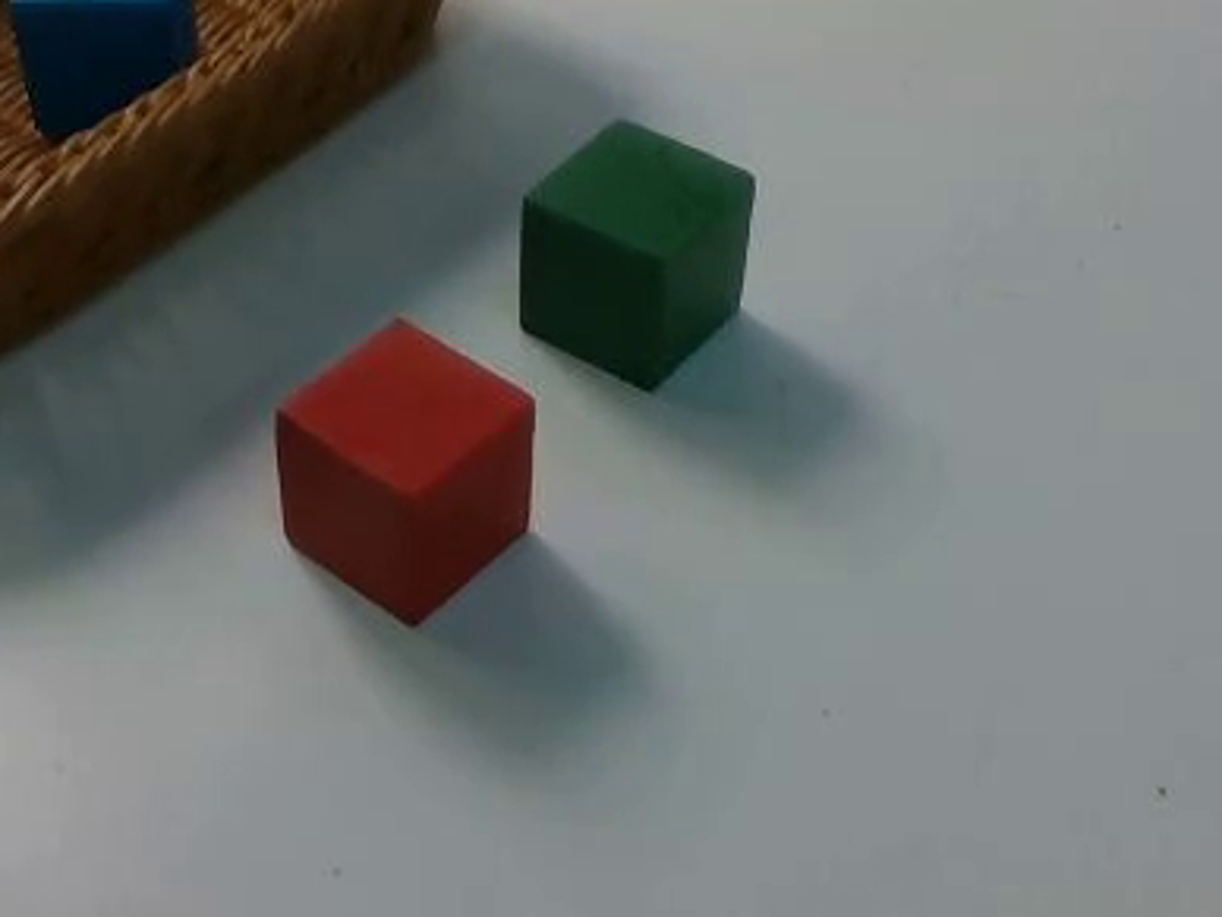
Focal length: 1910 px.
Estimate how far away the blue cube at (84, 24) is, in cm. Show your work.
Actual size ≈ 5.7 cm
Edge pixels: (14, 31), (192, 15)
Size in the image = √((192 − 14)² + (31 − 15)²) = 179 px
Distance = focal length × actual size / size in the image = 1910 × 5.7 / 179 = 60.8 cm
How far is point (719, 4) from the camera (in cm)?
70.7
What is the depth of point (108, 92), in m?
0.622
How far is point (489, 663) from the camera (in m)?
0.501
